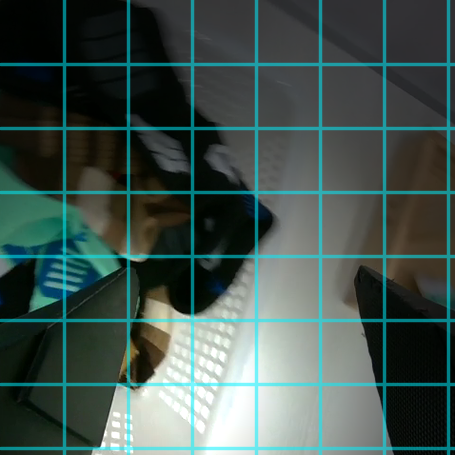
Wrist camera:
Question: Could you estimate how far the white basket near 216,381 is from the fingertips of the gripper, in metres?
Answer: 0.198 m

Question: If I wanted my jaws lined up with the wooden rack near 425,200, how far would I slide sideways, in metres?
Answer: 0.208 m right

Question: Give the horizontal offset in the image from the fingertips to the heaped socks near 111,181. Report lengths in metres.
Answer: 0.106 m left

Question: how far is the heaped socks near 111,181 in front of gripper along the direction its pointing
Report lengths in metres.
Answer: 0.141 m

